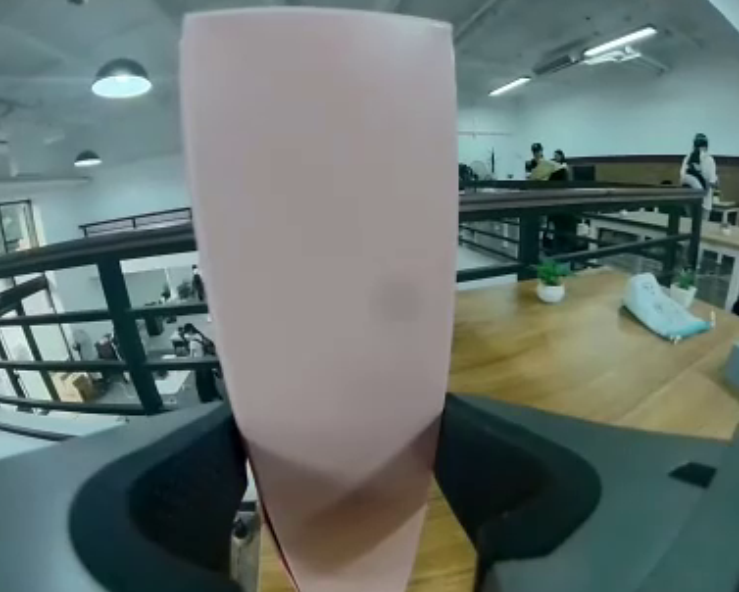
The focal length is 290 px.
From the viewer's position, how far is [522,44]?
12.313ft

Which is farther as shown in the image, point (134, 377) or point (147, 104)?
point (147, 104)

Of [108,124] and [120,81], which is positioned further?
[108,124]

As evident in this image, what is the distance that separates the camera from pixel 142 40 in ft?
7.770

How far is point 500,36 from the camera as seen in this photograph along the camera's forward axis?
358.3 centimetres

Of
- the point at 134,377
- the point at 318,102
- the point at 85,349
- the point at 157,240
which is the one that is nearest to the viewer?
the point at 318,102

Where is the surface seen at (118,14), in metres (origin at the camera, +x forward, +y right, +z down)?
(1.731, -2.787, -3.125)

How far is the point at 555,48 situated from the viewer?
3734mm

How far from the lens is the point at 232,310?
0.054 metres

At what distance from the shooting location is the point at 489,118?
596.4 cm

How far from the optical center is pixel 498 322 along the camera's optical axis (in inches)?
23.04

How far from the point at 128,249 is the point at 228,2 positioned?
400.1 cm

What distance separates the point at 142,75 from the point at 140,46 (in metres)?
2.301

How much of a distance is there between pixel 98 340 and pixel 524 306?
834.8 centimetres

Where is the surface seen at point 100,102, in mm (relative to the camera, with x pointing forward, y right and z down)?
(3385, -4817, -3385)

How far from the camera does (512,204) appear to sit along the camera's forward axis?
80.6 cm

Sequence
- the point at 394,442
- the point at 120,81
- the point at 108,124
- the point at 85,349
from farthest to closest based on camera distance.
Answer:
the point at 85,349
the point at 108,124
the point at 120,81
the point at 394,442

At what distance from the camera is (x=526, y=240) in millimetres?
891

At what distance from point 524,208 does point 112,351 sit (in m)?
7.541

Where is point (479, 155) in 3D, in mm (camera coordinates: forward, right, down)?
(6263, 2605, -3170)

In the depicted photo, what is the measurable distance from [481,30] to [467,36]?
0.840 ft

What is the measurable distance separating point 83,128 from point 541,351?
7.485 meters

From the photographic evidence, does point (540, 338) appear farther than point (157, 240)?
No
